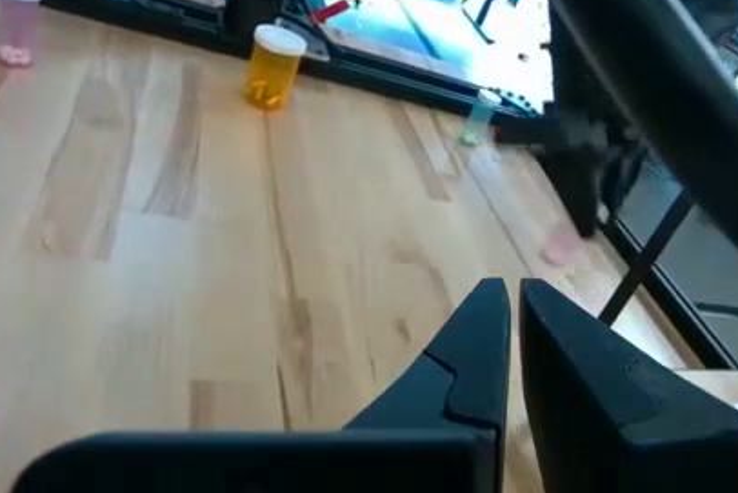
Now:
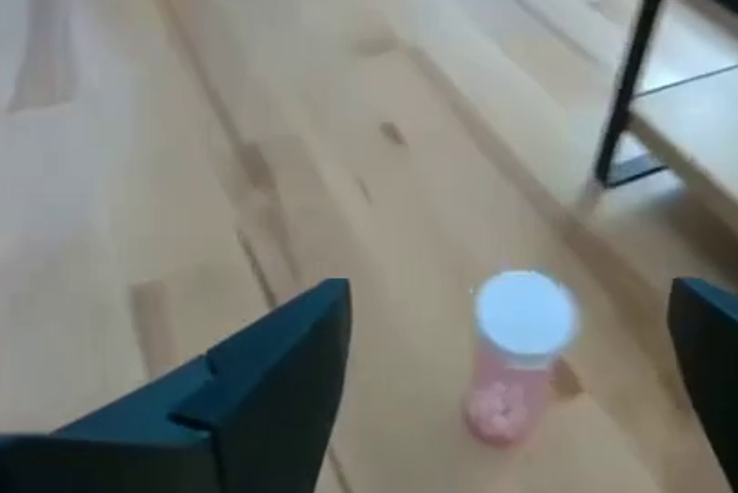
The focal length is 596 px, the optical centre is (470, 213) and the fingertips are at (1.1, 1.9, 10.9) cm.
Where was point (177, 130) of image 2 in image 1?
[253, 269]
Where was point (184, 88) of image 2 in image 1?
[265, 238]
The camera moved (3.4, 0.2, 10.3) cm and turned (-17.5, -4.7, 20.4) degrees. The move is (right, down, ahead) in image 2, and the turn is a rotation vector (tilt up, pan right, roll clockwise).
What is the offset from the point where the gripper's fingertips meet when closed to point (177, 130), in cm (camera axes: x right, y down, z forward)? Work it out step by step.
In image 1: (253, 269)
Lens distortion: small
Without the rotation = (253, 269) rotated by (17.5, 4.7, -20.4) degrees = (307, 152)
Shift in x = 307 − 177 = 130 px
Pixels from centre = 307 − 470 = -163 px
Depth = (focal length × move right − pixels from centre × move ahead) ÷ shift = (596 × 3.4 − (-163) × 10.3) ÷ 130 = (2026.4 − (-1678.9)) ÷ 130 = 3705.3 ÷ 130 = 28.5 cm
Right of the camera = (x − centre x) × depth ÷ focal length = (177 − 470) × 28.5 ÷ 596 = -14.0 cm
Down from the camera = (y − centre y) × depth ÷ focal length = (130 − 213) × 28.5 ÷ 596 = -4.0 cm
From the fingertips = (right, down, depth) − fingertips = (-14.0, -4.0, 28.5) − (1.1, 1.9, 10.9) = (-15.1, -5.9, 17.6) cm
Between the fingers? no
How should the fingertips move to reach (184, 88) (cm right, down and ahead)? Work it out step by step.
In image 1: (265, 238)
Lens distortion: small
Without the rotation = (265, 238) rotated by (17.5, 4.7, -20.4) degrees = (304, 120)
Shift in x = 304 − 184 = 120 px
Pixels from centre = 304 − 470 = -166 px
Depth = (focal length × move right − pixels from centre × move ahead) ÷ shift = (596 × 3.4 − (-166) × 10.3) ÷ 120 = (2026.4 − (-1709.8)) ÷ 120 = 3736.2 ÷ 120 = 31.1 cm
Right of the camera = (x − centre x) × depth ÷ focal length = (184 − 470) × 31.1 ÷ 596 = -14.9 cm
Down from the camera = (y − centre y) × depth ÷ focal length = (88 − 213) × 31.1 ÷ 596 = -6.5 cm
From the fingertips = (right, down, depth) − fingertips = (-14.9, -6.5, 31.1) − (1.1, 1.9, 10.9) = (-16.0, -8.4, 20.2) cm
Between the fingers? no
